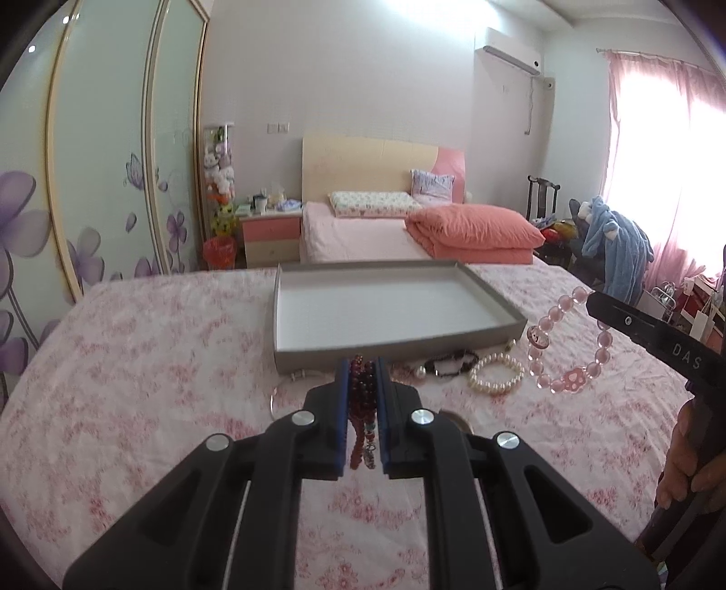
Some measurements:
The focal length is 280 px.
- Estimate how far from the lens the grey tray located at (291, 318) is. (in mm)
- 364 mm
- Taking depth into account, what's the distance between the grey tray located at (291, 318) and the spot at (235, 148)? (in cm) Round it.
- 215 cm
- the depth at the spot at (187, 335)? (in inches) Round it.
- 12 in
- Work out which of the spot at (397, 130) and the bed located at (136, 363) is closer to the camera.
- The bed located at (136, 363)
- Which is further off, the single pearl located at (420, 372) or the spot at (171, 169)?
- The spot at (171, 169)
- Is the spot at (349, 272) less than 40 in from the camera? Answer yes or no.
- Yes
